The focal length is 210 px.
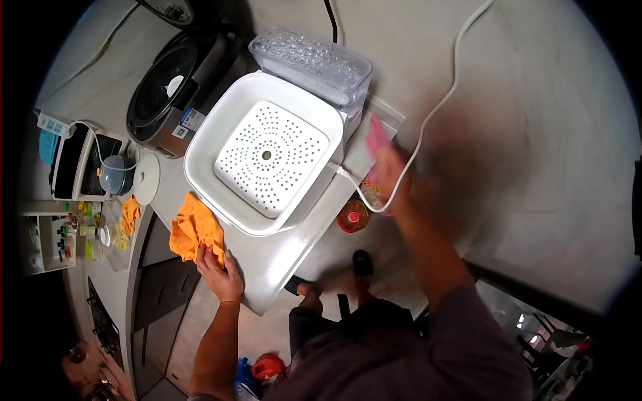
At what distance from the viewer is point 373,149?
0.435m

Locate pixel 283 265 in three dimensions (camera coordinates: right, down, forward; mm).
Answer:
(-117, 134, 469)

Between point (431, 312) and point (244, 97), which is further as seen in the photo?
point (244, 97)

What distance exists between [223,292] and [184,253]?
16.2 centimetres

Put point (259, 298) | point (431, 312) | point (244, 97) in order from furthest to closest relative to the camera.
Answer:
point (259, 298), point (244, 97), point (431, 312)

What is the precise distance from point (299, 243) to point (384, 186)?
0.741 feet

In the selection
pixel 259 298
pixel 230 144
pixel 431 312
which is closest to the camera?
pixel 431 312

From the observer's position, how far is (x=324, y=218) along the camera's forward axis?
1.497 ft

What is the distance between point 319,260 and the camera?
122.9cm

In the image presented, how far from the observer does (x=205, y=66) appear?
279 mm

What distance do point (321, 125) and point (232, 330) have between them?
47.7 cm

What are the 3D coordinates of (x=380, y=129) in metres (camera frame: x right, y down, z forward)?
(0.108, -0.181, 0.438)

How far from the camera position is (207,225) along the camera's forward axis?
0.457 metres

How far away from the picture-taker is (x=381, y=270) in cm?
121.9

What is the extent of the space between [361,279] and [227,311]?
3.088 feet

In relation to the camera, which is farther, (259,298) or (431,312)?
(259,298)

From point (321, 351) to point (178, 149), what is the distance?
21.95 inches

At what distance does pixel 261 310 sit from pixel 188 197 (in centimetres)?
35.7

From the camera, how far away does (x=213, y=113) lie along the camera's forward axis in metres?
0.308

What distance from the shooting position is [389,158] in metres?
0.424

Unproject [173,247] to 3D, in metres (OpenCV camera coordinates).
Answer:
(-0.415, 0.100, 0.413)

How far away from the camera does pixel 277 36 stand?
240 millimetres
